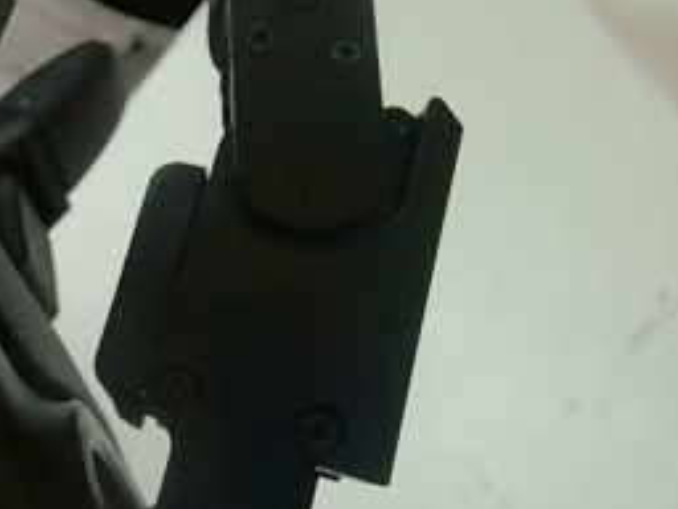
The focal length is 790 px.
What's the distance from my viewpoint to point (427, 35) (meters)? Maybe 0.335 meters.
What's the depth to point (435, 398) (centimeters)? Its depth is about 27.8 centimeters.
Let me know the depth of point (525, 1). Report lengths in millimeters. Maybe 313 millimeters.
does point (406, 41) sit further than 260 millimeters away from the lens Yes
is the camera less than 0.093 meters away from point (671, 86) No
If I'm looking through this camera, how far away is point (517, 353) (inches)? About 10.6 inches from the camera.
